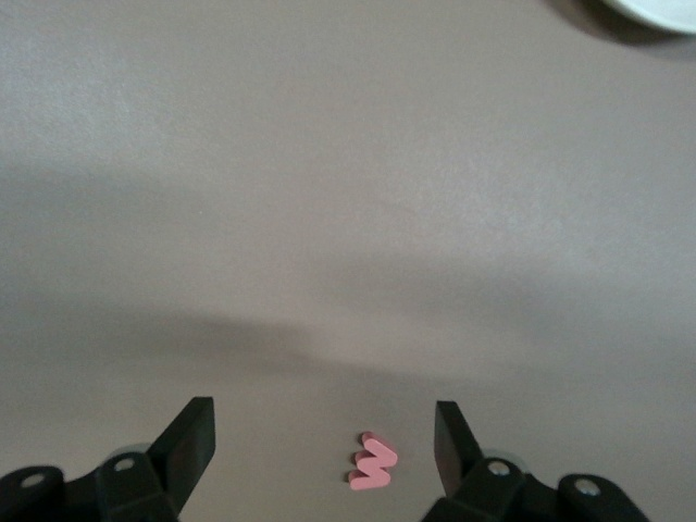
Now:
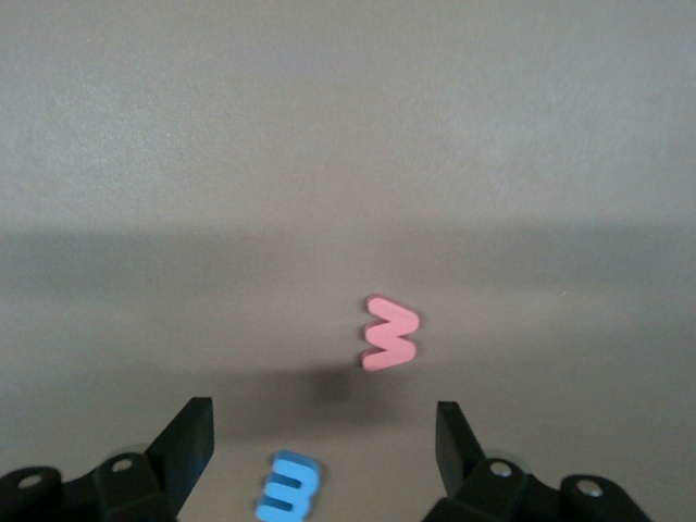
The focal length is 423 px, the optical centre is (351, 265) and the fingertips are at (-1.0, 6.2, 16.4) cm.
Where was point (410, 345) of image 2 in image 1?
[388, 475]
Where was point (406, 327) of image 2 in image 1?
[387, 462]
